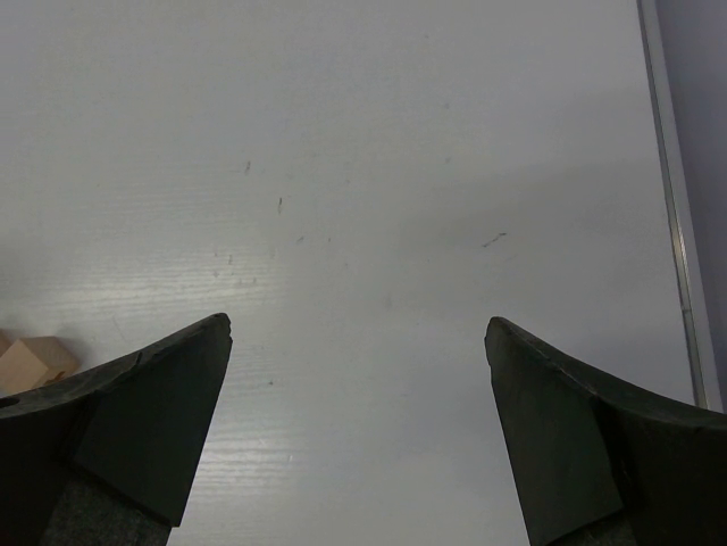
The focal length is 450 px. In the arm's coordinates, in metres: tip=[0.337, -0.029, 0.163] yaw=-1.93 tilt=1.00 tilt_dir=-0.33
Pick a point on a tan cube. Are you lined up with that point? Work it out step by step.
Tan cube: at (34, 363)
Spot straight below the gripper: (378, 325)
Error right in the picture ≈ -0.214 m
Error up in the picture ≈ -0.024 m
Picture right, in the arm's axes = (cos(yaw), sin(yaw)) = (cos(-1.93), sin(-1.93)) = (-0.352, -0.936)
Picture up, in the arm's axes = (-sin(yaw), cos(yaw)) = (0.936, -0.352)
Move = error right * picture right + error up * picture up = -0.214 * (-0.352, -0.936) + (-0.024) * (0.936, -0.352) = (0.053, 0.209) m
Goal = tip + move = (0.337, -0.029) + (0.053, 0.209) = (0.390, 0.180) m
Distance to move = sqrt(0.053^2 + 0.209^2) = 0.216 m
Lined up (within 0.02 m)? 0.216 >= 0.02, so no
